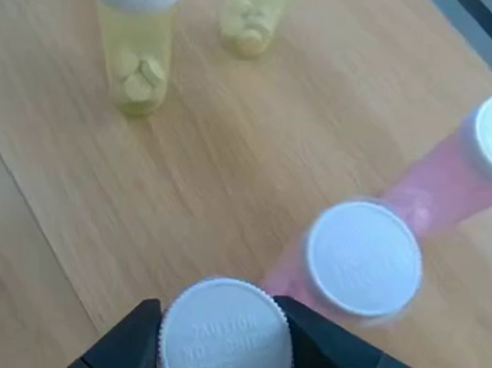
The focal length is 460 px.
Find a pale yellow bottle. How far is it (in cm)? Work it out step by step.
Pixel: (252, 10)
Endpoints: (221, 19), (280, 19)
Span in the image = 280 - 221 = 59 px
Real span ≈ 2.3 cm
Depth = focal length · real span / span in the image = 460 · 2.3 / 59 = 17.9 cm
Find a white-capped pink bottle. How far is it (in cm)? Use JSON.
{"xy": [347, 270], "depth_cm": 9.9}
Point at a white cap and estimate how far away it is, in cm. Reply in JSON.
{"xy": [223, 330], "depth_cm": 9.1}
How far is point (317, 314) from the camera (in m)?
0.094
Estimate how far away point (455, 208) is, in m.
0.136
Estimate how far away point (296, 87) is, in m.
0.184
